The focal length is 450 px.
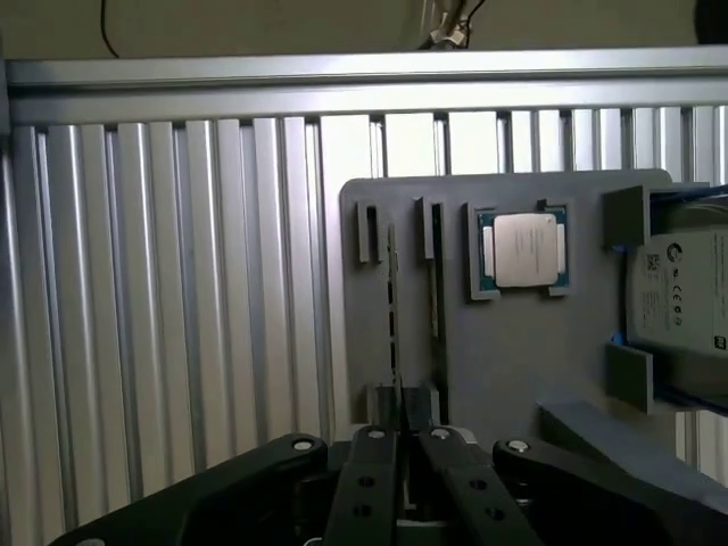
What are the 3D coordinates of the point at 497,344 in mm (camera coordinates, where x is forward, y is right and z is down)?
(274, 82, 40)

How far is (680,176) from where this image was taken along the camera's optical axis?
0.286 meters

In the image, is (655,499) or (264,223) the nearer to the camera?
(655,499)

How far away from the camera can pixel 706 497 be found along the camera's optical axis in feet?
0.508

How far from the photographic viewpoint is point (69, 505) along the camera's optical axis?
0.892 ft

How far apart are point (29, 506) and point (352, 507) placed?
0.967ft

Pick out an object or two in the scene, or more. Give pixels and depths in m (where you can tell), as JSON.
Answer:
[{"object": "slatted table", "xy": [170, 317], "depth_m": 0.269}, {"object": "ram", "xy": [395, 317]}, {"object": "processor chip", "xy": [527, 249], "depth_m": 0.258}, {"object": "hard drive", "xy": [683, 296], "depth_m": 0.226}, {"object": "grey fixture plate", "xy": [512, 377], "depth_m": 0.275}]

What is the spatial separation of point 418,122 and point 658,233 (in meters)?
0.150

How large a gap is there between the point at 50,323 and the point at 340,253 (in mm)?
179

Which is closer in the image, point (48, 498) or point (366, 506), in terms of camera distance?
point (366, 506)

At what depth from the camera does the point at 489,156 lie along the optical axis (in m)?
0.277

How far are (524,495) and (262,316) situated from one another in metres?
0.202

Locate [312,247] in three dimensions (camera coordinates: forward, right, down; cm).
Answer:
(27.4, -3.1, -1.9)

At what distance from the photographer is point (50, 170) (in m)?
0.262

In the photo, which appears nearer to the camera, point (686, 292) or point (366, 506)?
point (366, 506)

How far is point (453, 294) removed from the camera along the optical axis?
10.67 inches

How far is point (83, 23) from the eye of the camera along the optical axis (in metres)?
1.056

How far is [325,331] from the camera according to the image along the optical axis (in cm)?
27.5
